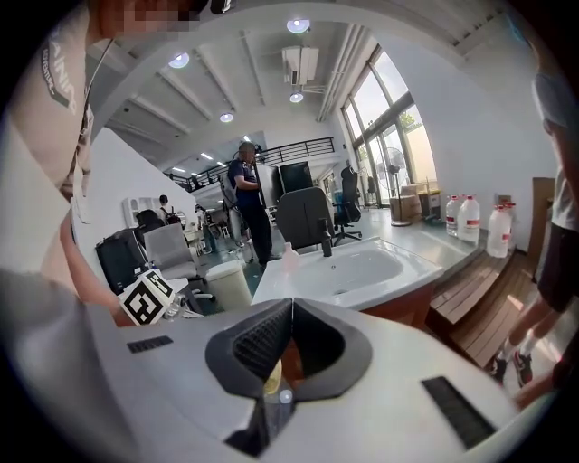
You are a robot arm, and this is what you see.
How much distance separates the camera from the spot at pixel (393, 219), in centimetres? I'd say 250.8 cm.
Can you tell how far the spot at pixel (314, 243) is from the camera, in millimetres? Its depth is about 1034 mm.
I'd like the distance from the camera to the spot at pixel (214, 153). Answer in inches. 221.9 in from the camera.
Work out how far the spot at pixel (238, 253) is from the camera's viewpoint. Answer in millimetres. The depth is 2957 mm.
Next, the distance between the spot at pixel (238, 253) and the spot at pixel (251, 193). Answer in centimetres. Somewhere around 187.8 cm.
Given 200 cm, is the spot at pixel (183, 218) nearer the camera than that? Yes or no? No.
